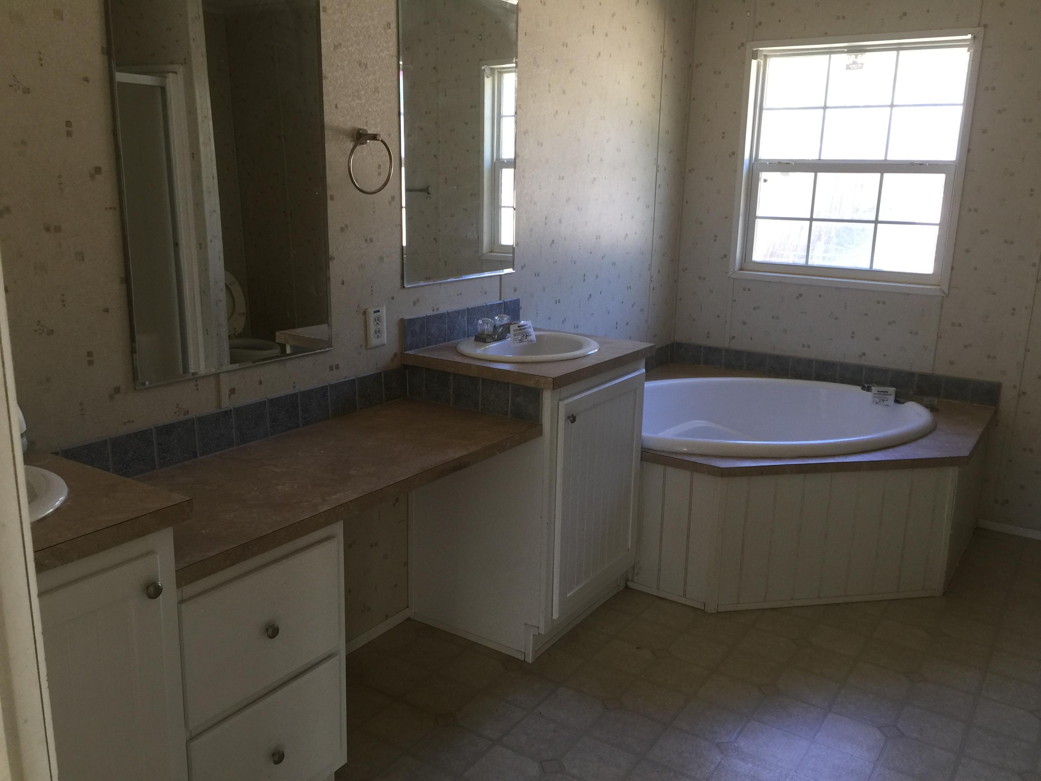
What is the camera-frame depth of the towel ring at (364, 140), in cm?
238.8
